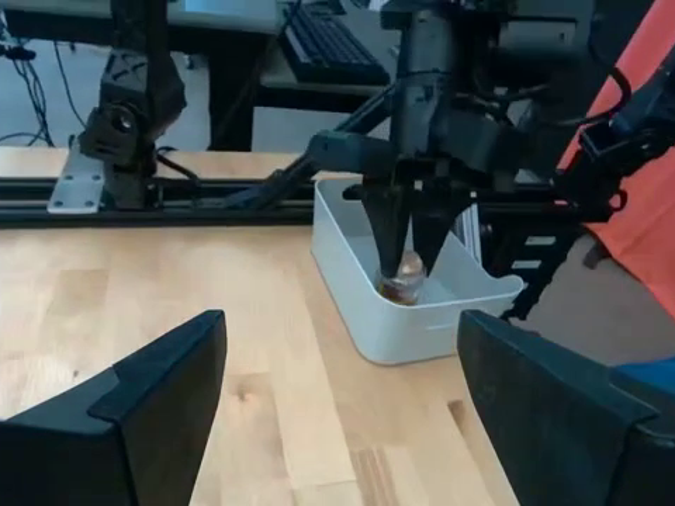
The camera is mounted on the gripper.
Prompt: If you stretched a string from the spot at pixel column 155, row 427 straight to the spot at pixel column 422, row 302, how long would it be? In m, please.
Response: 0.418 m

Prompt: distance camera the spot at pixel column 11, row 151
In m, please.
Response: 0.544 m

Prompt: Give me the depth of the spot at pixel column 637, row 234. In m, please.
Response: 2.071 m

